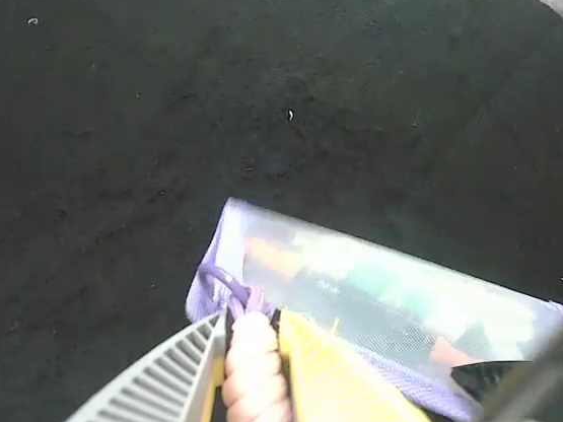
Find the real distance, not the image one, between the spot at pixel (205, 53) and the spot at pixel (120, 80). I need it in centimeters. A rough figure will do. -> 6 centimetres
What distance is the spot at pixel (485, 206) from the camera at (centimeters)? A rough figure will do. -> 32 centimetres
What's the distance to the spot at pixel (152, 83) from the camera position (centimeters)? A rough figure will do. -> 30 centimetres
Given the spot at pixel (59, 4) and the spot at pixel (92, 299), return the one closer to the camera. -> the spot at pixel (92, 299)
please estimate depth for the spot at pixel (399, 131)
I need it in centimeters. A rough figure will do. -> 32 centimetres
